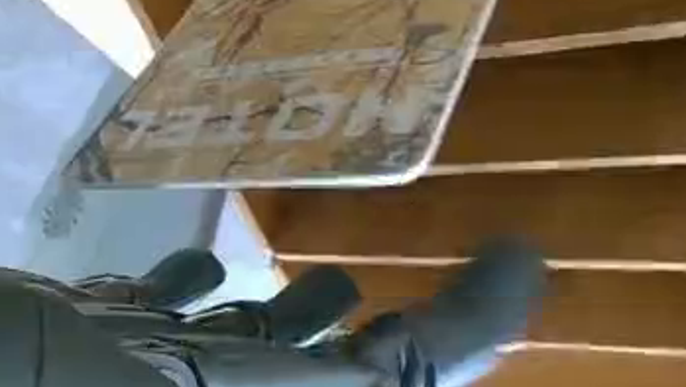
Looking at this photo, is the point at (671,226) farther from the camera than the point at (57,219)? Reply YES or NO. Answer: NO
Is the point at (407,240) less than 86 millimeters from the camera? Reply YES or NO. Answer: NO
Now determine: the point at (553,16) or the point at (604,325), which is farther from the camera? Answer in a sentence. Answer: Between the point at (553,16) and the point at (604,325), the object deeper in the scene is the point at (604,325).
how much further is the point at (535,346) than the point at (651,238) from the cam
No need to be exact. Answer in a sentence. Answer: From the viewpoint, the point at (535,346) is farther than the point at (651,238) by approximately 28 millimeters.
